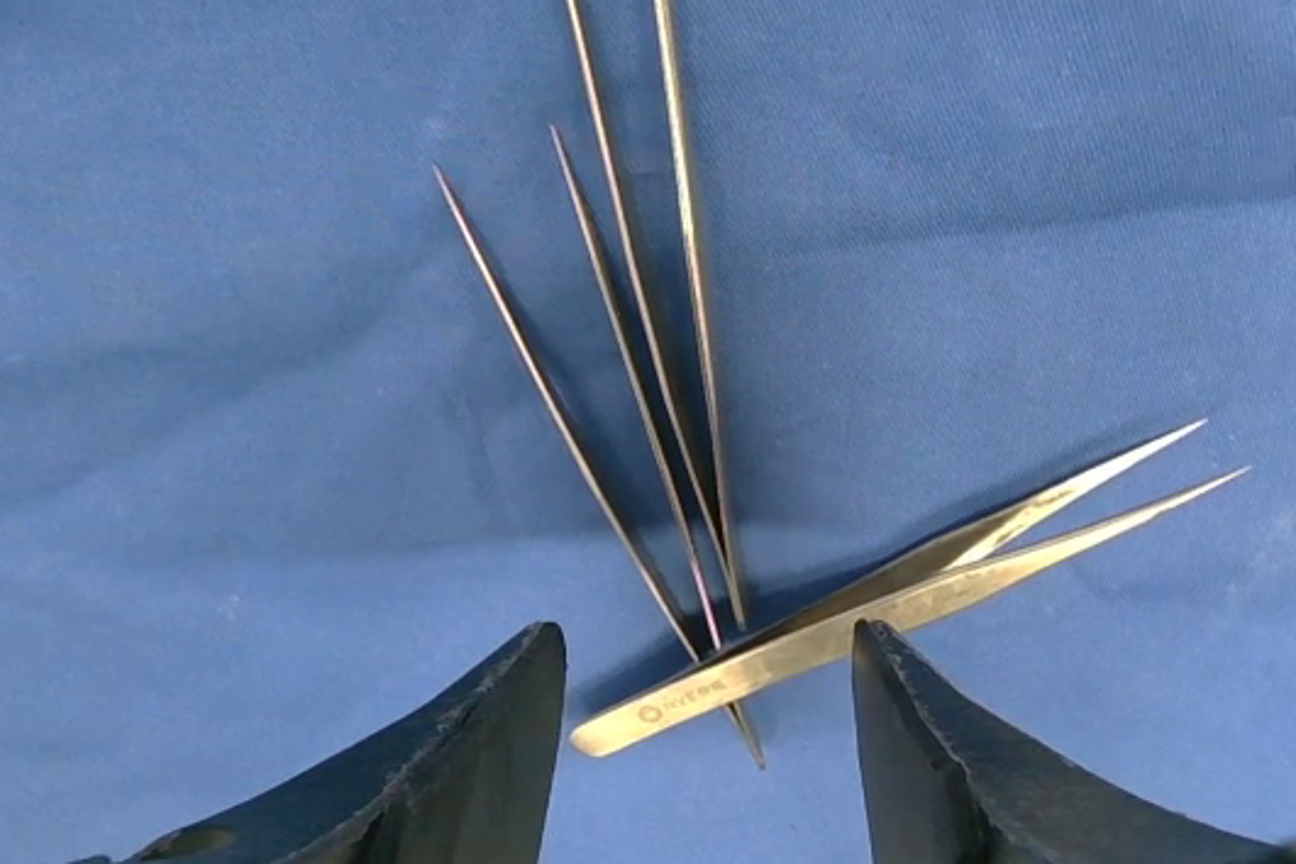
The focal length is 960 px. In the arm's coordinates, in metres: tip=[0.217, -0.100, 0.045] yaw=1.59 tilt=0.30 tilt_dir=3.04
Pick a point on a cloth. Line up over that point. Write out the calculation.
Cloth: at (1080, 169)
Going straight down, the gripper lands at: (710, 535)
Gap right in the picture ≈ 0.056 m
Gap up in the picture ≈ 0.064 m
Picture right, in the arm's axes = (cos(yaw), sin(yaw)) = (cos(1.59), sin(1.59)) = (-0.019, 1.000)
Picture up, in the arm's axes = (-sin(yaw), cos(yaw)) = (-1.000, -0.019)
Move = gap right × picture right + gap up × picture up = 0.056 × (-0.019, 1.000) + 0.064 × (-1.000, -0.019) = (-0.065, 0.055) m
Target = tip + move = (0.217, -0.100) + (-0.065, 0.055) = (0.152, -0.045) m
Distance to move = √((-0.065)² + 0.055²) = 0.085 m
Already lined up (within 0.02 m)? 0.085 ≥ 0.02, so no
